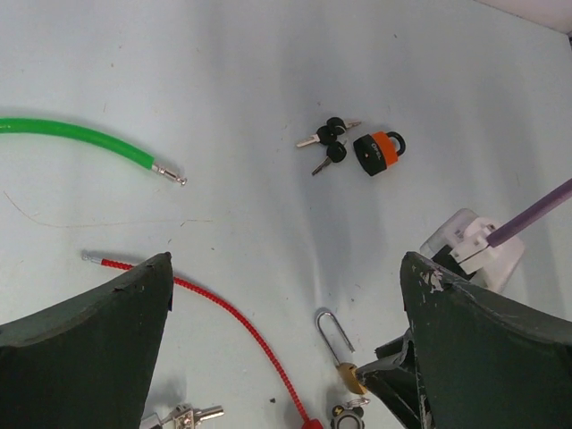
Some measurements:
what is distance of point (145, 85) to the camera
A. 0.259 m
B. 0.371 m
B
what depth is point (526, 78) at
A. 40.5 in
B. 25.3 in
B
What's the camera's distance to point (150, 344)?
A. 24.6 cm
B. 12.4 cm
B
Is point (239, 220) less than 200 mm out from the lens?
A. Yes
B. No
B
